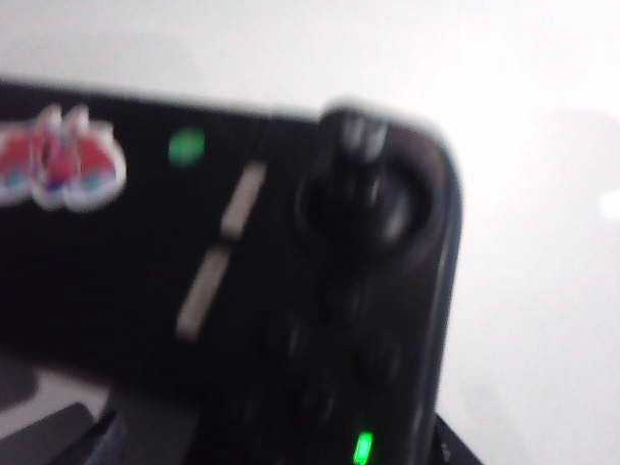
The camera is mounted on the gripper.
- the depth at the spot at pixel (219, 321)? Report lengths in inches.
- Its depth is about 3.6 inches.
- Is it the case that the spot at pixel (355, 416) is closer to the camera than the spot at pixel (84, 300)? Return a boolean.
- true
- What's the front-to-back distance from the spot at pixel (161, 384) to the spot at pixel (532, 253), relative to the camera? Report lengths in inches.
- Approximately 1.3 inches.
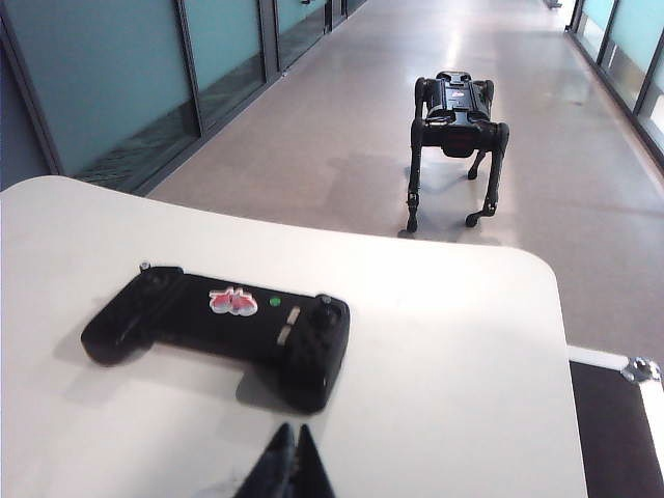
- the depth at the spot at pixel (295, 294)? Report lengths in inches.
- Its depth is about 17.6 inches.
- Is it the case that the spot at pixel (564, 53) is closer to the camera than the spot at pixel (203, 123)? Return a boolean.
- false
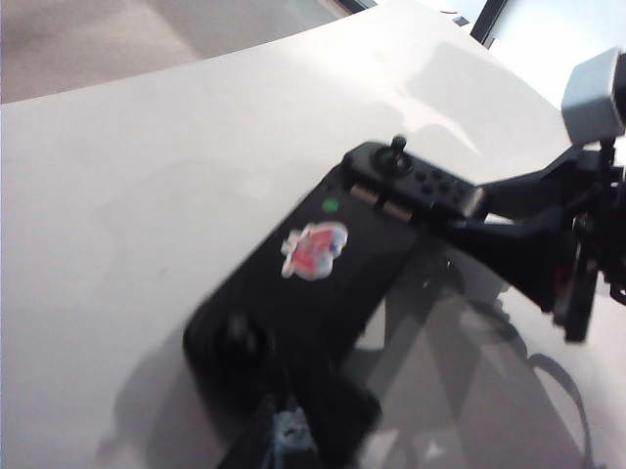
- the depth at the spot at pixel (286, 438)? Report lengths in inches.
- Its depth is about 3.4 inches.
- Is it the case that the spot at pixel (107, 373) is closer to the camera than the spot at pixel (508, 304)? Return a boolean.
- true
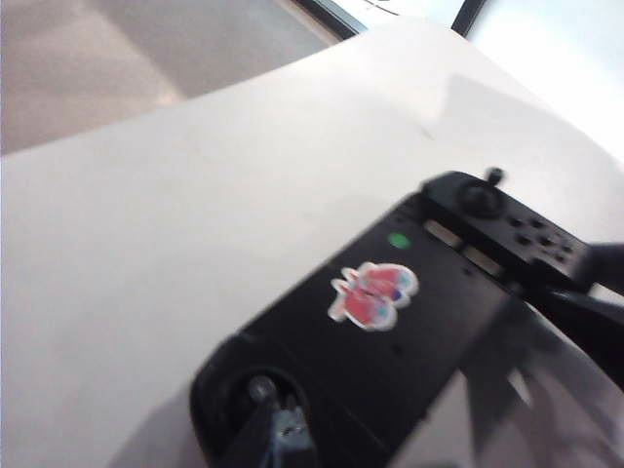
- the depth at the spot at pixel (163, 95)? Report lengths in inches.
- Its depth is about 50.8 inches.
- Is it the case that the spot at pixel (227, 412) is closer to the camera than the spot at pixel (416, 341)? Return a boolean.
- true
